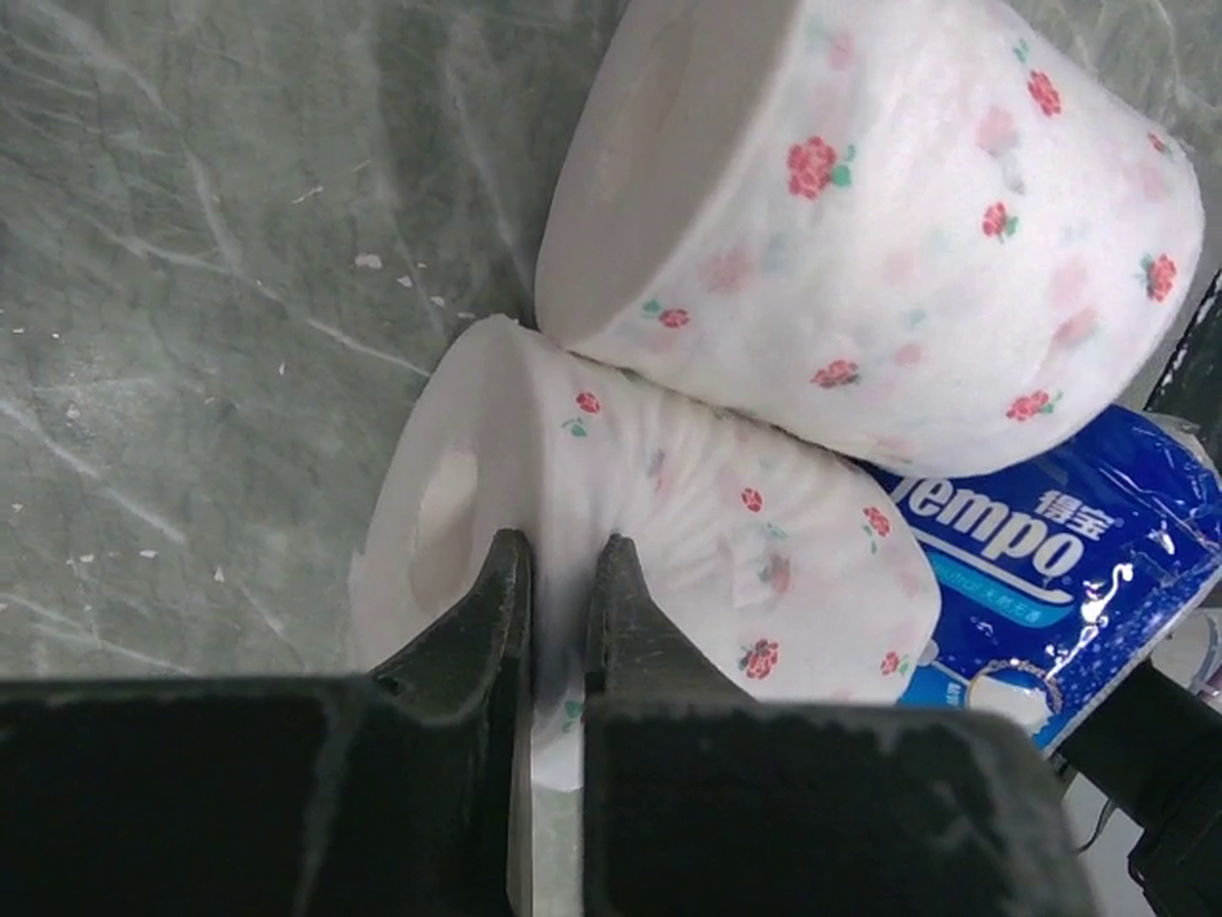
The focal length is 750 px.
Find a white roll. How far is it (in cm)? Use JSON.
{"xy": [871, 228], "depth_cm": 13.3}
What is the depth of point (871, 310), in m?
0.143
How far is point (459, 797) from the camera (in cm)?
6.4
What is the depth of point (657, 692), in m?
0.074
